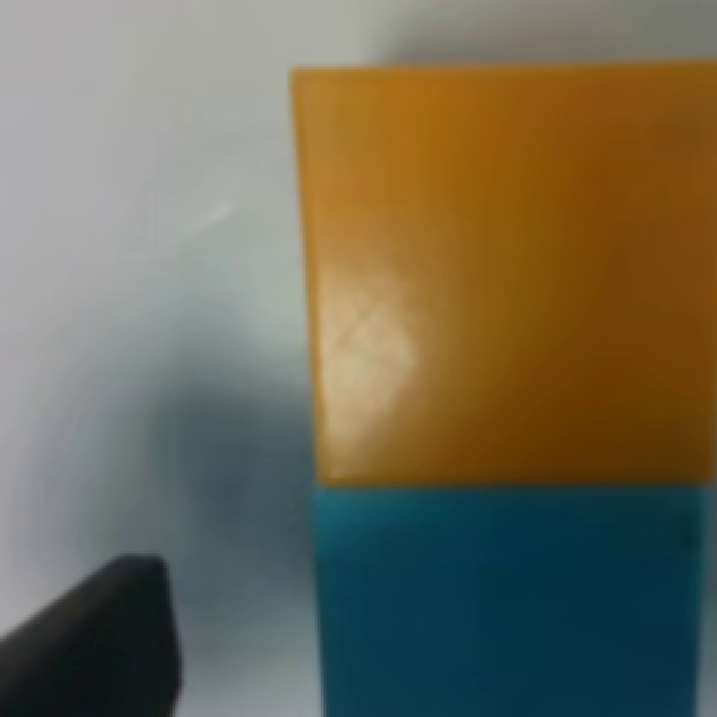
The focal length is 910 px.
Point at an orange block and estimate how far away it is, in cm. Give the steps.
Position in the image: (516, 269)
Endpoints: (514, 67), (522, 482)
Size in pixels = sqrt((522 - 514)**2 + (482 - 67)**2) = 415 px
True size ~ 4.3 cm
Distance from the camera = focal length * true size / size in pixels = 910 * 4.3 / 415 = 9.4 cm
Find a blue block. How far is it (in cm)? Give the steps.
Position in the image: (508, 599)
Endpoints: (318, 601), (699, 601)
Size in pixels = 699 - 318 = 381 px
True size ~ 4.3 cm
Distance from the camera = focal length * true size / size in pixels = 910 * 4.3 / 381 = 10.3 cm
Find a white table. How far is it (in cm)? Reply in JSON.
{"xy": [151, 224], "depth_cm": 13.0}
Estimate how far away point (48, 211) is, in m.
0.130
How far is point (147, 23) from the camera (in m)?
0.125
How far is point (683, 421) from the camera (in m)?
0.098
